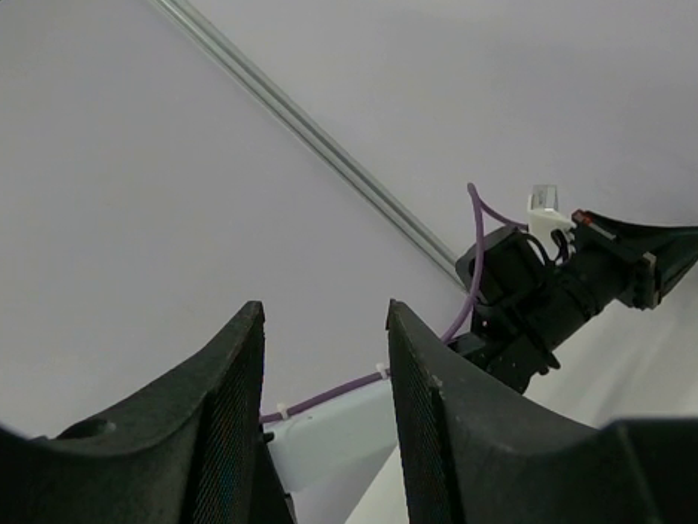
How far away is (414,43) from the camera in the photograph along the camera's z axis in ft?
2.304

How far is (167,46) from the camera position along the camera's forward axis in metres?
0.942

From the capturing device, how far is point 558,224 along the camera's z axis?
59.9 cm

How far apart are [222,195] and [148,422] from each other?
891 mm

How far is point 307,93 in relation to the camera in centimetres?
93.3

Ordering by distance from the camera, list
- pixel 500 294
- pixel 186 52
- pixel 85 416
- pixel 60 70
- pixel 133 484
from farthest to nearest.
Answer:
pixel 186 52, pixel 60 70, pixel 85 416, pixel 500 294, pixel 133 484

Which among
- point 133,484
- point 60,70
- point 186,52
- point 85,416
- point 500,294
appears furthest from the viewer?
point 186,52

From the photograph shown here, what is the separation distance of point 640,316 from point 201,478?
26.93 inches

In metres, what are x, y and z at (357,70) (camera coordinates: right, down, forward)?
(0.012, -0.271, 0.810)

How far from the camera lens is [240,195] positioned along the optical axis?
95.0 cm

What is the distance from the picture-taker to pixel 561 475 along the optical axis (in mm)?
46

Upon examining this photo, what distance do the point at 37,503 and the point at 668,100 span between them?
2.084ft

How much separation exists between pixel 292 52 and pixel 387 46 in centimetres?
20.1

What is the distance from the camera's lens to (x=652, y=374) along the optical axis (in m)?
0.583

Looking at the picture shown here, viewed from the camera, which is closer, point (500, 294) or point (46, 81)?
point (500, 294)

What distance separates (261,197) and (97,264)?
0.904ft

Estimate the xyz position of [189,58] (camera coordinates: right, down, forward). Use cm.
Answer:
(-26.8, -34.1, 95.2)

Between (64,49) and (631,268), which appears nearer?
(631,268)

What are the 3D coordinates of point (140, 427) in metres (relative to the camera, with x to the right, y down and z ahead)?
(-0.026, 0.021, 0.074)

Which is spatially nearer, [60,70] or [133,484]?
[133,484]

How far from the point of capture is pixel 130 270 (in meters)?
0.874

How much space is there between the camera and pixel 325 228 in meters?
0.994

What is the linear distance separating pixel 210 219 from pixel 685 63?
2.215 ft
